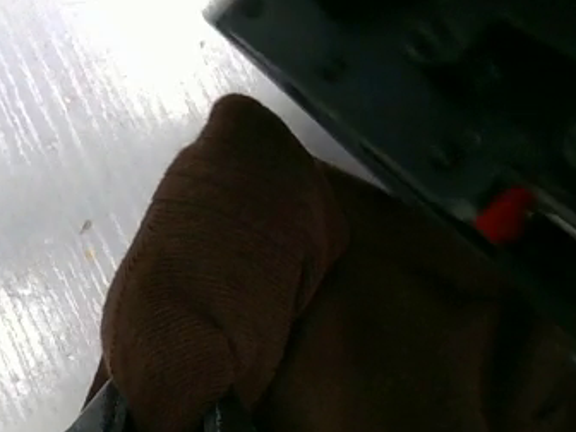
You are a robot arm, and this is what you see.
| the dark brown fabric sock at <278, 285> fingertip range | 0.03 metres |
